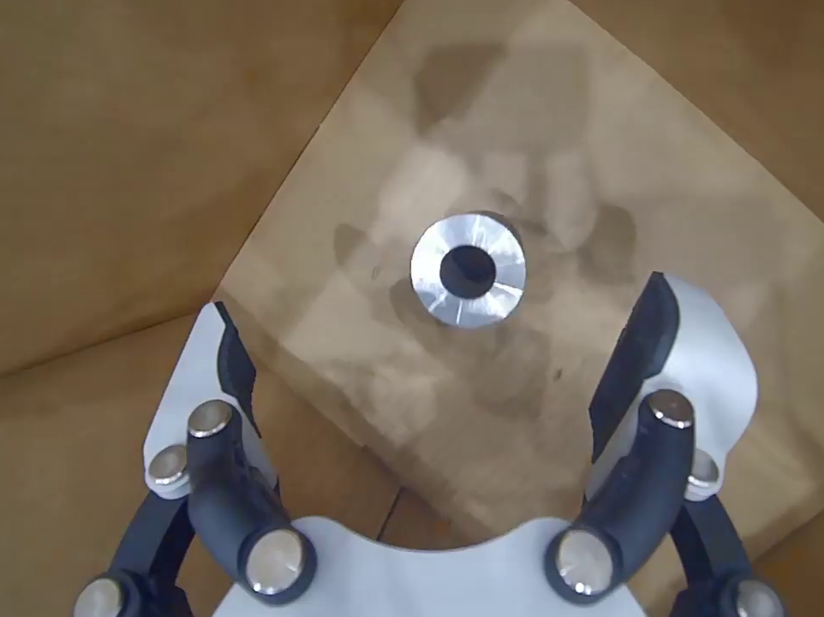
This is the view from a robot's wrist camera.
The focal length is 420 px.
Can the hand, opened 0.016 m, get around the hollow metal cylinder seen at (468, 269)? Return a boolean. False
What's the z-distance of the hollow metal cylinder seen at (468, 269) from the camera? 14 cm.
